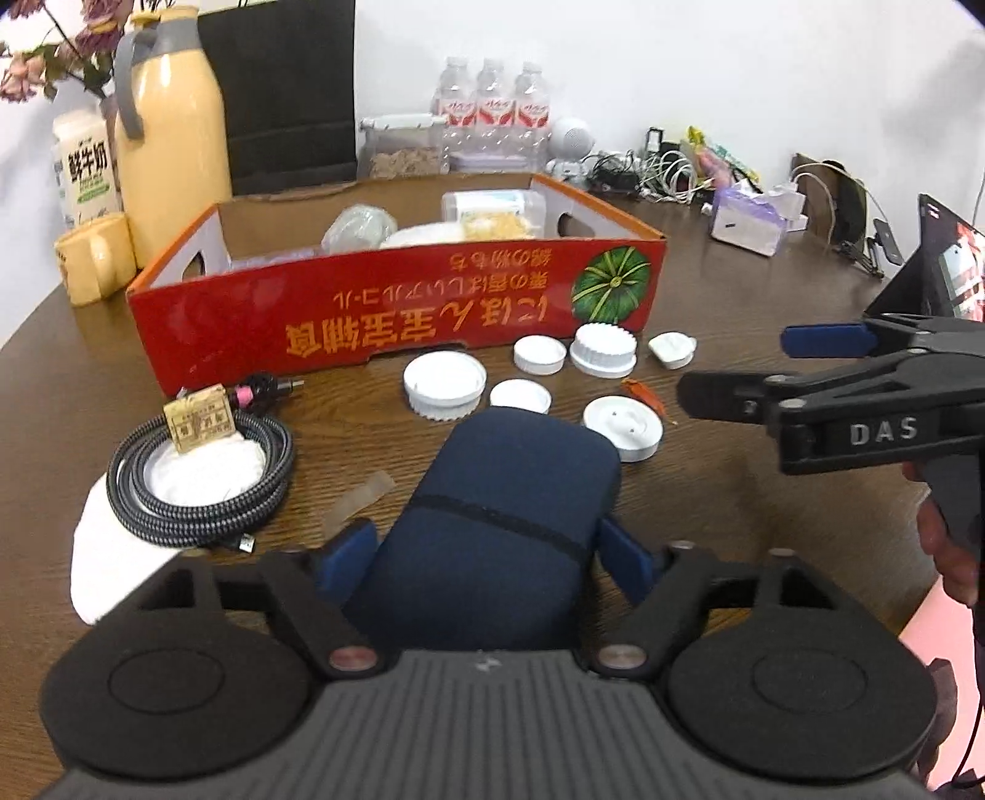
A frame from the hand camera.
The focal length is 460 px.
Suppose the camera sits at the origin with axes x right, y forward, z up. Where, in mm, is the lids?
(-22, 225, 14)

